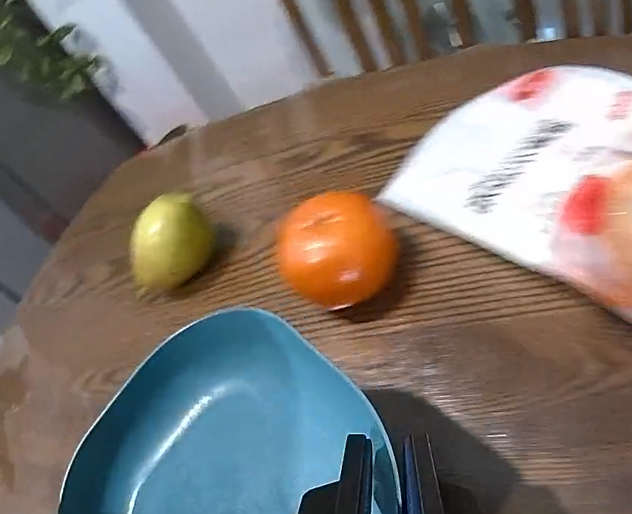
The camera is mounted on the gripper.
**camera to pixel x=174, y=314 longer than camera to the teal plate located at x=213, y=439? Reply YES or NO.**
YES

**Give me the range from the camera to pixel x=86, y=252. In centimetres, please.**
41.9 centimetres

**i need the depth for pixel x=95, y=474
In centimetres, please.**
15.5 centimetres

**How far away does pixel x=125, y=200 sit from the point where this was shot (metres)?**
0.438 metres

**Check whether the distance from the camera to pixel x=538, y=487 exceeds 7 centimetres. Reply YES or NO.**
YES

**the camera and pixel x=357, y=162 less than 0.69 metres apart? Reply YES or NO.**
YES

